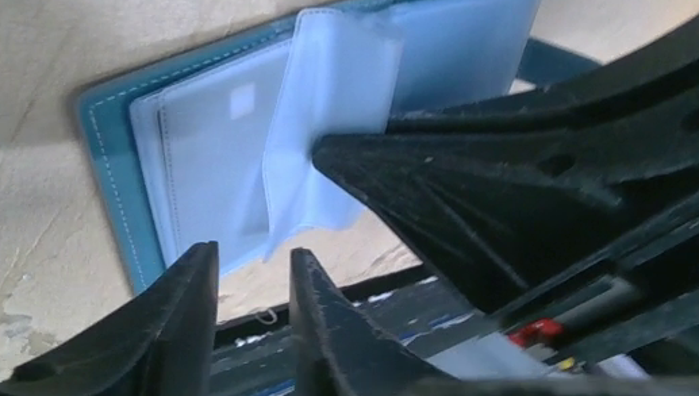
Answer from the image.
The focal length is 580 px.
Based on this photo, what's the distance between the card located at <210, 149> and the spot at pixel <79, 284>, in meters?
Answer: Approximately 0.068m
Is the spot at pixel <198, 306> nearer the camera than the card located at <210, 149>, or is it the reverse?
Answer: The spot at pixel <198, 306>
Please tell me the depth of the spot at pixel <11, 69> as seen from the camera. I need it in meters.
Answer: Approximately 0.123m
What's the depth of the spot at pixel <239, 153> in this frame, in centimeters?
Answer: Approximately 17.8cm
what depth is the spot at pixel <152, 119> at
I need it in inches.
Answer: Approximately 5.9in
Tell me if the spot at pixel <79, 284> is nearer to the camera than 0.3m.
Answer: Yes
